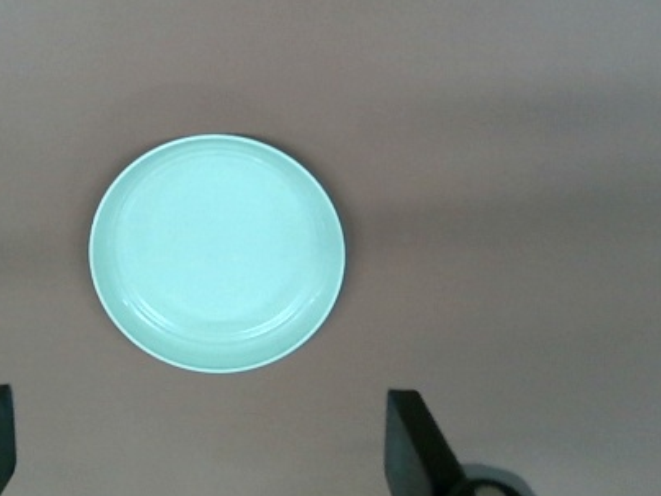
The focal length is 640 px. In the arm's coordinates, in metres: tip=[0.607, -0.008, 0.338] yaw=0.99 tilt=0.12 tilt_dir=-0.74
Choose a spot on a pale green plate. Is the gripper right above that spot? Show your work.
Pale green plate: pixel (216, 252)
Going straight down, the gripper lands at: (237, 152)
Gap right in the picture ≈ -0.018 m
Gap up in the picture ≈ -0.085 m
Picture right, in the arm's axes = (cos(yaw), sin(yaw)) = (cos(0.99), sin(0.99)) = (0.549, 0.836)
Picture up, in the arm's axes = (-sin(yaw), cos(yaw)) = (-0.836, 0.549)
Move = gap right · picture right + gap up · picture up = -0.018 · (0.549, 0.836) + (-0.085) · (-0.836, 0.549) = (0.061, -0.062) m
Goal = tip + move = (0.607, -0.008) + (0.061, -0.062) = (0.668, -0.070) m
Distance to move = √(0.061² + (-0.062)²) = 0.087 m
Lined up (within 0.02 m)? 0.087 ≥ 0.02, so no
